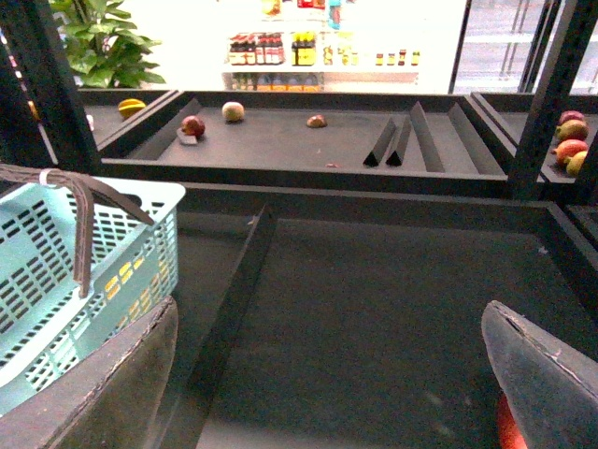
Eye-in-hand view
**The surface at (118, 144) — depth? Use inches. Digits only.**
47.2

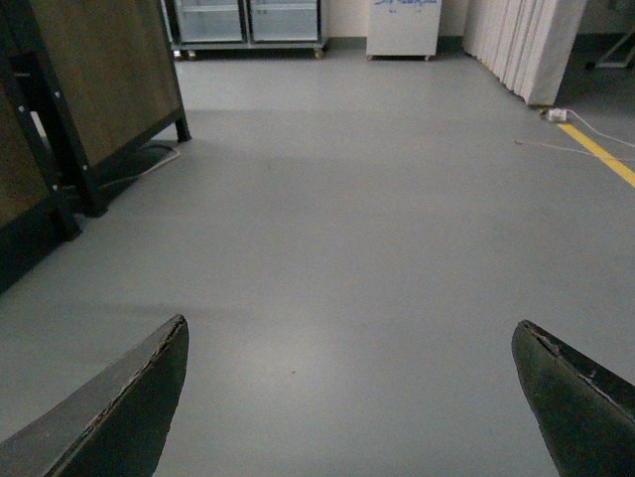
**The surface at (121, 387) — depth? Use inches. Digits only.**
2.8

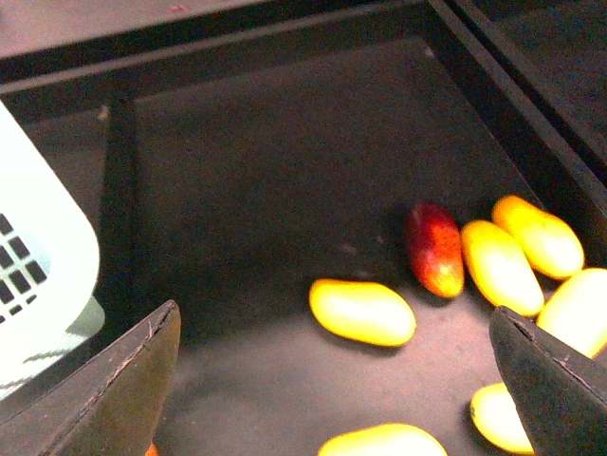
**The surface at (227, 178) — depth? Use inches. Digits only.**
23.2

